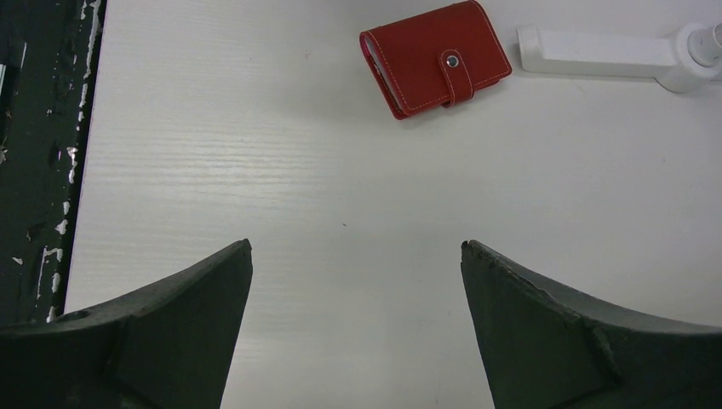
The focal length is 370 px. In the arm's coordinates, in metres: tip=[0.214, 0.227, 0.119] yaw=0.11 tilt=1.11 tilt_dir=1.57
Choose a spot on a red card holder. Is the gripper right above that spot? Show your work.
Red card holder: pixel (434, 55)
Where the gripper would land: (322, 263)
Error right in the picture ≈ 0.080 m
Error up in the picture ≈ 0.158 m
Picture right, in the arm's axes = (cos(yaw), sin(yaw)) = (cos(0.11), sin(0.11)) = (0.994, 0.110)
Picture up, in the arm's axes = (-sin(yaw), cos(yaw)) = (-0.110, 0.994)
Move = error right * picture right + error up * picture up = 0.080 * (0.994, 0.110) + 0.158 * (-0.110, 0.994) = (0.062, 0.166) m
Goal = tip + move = (0.214, 0.227) + (0.062, 0.166) = (0.276, 0.393) m
Length of the move = sqrt(0.062^2 + 0.166^2) = 0.177 m
Lined up (within 0.02 m)? 0.177 >= 0.02, so no
